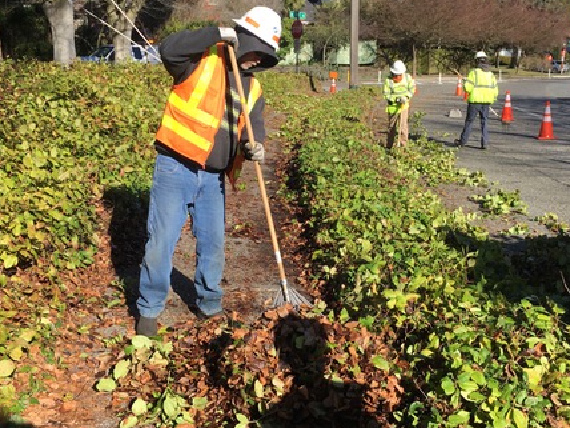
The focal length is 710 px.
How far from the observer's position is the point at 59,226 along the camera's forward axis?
4956 millimetres

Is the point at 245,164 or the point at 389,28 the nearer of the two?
the point at 245,164

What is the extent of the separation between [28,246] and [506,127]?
15.5 metres

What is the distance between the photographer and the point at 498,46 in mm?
55923

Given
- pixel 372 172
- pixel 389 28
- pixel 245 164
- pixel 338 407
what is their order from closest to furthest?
1. pixel 338 407
2. pixel 372 172
3. pixel 245 164
4. pixel 389 28

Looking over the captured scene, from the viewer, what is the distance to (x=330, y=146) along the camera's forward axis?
367 inches

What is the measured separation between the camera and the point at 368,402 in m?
3.48

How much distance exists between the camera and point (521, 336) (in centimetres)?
367

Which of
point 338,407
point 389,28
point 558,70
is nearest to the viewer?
point 338,407

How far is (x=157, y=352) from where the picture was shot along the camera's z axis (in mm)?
4209

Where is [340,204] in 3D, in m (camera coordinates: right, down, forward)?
(0.50, -0.08, 6.44)

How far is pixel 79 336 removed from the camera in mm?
4481

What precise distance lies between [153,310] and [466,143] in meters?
11.0

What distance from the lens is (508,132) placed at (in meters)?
16.8

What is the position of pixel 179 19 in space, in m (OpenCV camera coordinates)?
(-5.64, -10.40, 38.59)

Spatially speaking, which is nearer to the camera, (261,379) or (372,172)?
(261,379)

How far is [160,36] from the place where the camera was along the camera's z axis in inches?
1414

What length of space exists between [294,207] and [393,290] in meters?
3.77

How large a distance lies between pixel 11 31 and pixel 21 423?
28.9 meters

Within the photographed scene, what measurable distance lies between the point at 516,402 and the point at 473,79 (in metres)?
10.3

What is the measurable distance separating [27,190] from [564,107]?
2325 centimetres

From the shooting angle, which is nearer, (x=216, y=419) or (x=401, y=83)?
(x=216, y=419)

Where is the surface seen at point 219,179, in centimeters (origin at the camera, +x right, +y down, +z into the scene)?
(-42, -22, 460)
